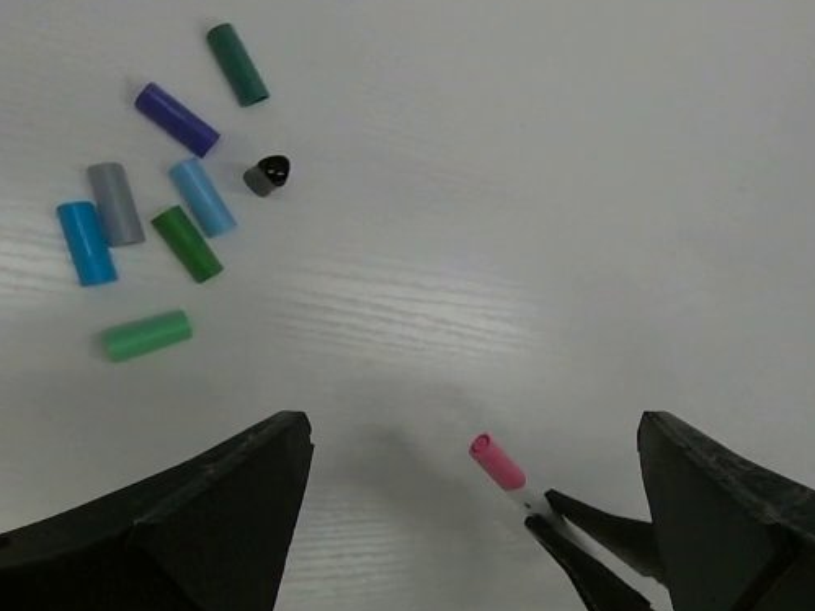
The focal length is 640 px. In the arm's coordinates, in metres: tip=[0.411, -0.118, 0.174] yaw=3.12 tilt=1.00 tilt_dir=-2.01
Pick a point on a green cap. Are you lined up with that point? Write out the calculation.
Green cap: at (172, 221)
Where the gripper would land if it went straight down: (295, 387)
Offset right in the picture: about -0.049 m
Offset up in the picture: about 0.067 m
Picture right, in the arm's axes = (cos(yaw), sin(yaw)) = (cos(3.12), sin(3.12)) = (-1.000, 0.022)
Picture up, in the arm's axes = (-sin(yaw), cos(yaw)) = (-0.022, -1.000)
Move = offset right * picture right + offset up * picture up = -0.049 * (-1.000, 0.022) + 0.067 * (-0.022, -1.000) = (0.048, -0.068) m
Target = tip + move = (0.411, -0.118) + (0.048, -0.068) = (0.459, -0.186) m
Length of the move = sqrt(0.048^2 + (-0.068)^2) = 0.083 m
Lined up (within 0.02 m)? 0.083 >= 0.02, so no
